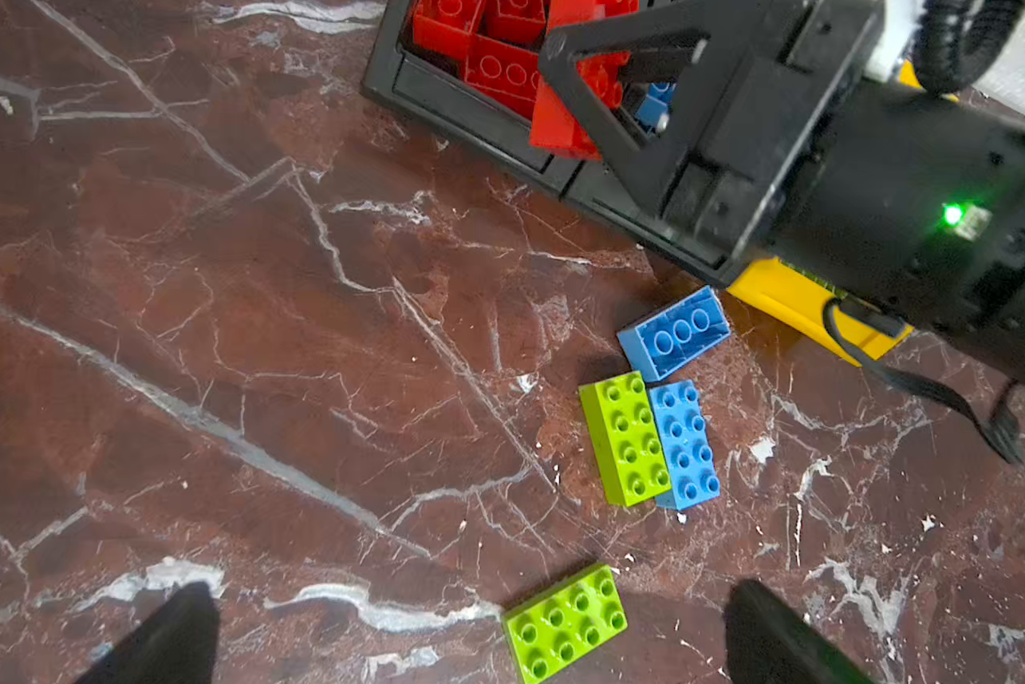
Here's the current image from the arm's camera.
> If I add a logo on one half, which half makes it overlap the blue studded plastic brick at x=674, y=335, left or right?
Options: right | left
right
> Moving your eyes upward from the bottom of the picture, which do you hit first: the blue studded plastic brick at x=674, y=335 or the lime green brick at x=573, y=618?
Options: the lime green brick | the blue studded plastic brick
the lime green brick
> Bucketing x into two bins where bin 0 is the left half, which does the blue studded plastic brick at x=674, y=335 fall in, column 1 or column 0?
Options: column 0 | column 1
column 1
